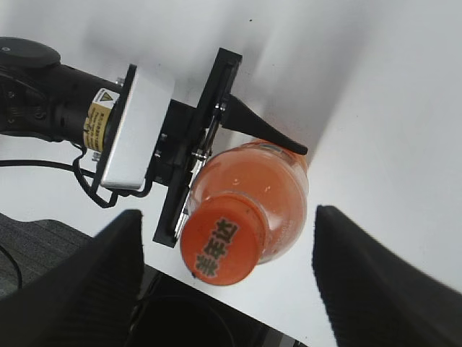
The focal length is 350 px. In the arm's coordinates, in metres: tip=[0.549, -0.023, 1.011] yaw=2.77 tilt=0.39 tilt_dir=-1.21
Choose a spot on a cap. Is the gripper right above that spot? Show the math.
Cap: at (222, 248)
Where the gripper would land: (229, 235)
Error right in the picture ≈ -0.002 m
Error up in the picture ≈ -0.005 m
Picture right, in the arm's axes = (cos(yaw), sin(yaw)) = (cos(2.77), sin(2.77)) = (-0.932, 0.363)
Picture up, in the arm's axes = (-sin(yaw), cos(yaw)) = (-0.363, -0.932)
Move = error right · picture right + error up · picture up = -0.002 · (-0.932, 0.363) + (-0.005) · (-0.363, -0.932) = (0.004, 0.004) m
Goal = tip + move = (0.549, -0.023) + (0.004, 0.004) = (0.553, -0.019) m
Distance to move = √(0.004² + 0.004²) = 0.006 m
Lined up (within 0.02 m)? 0.006 < 0.02, so yes
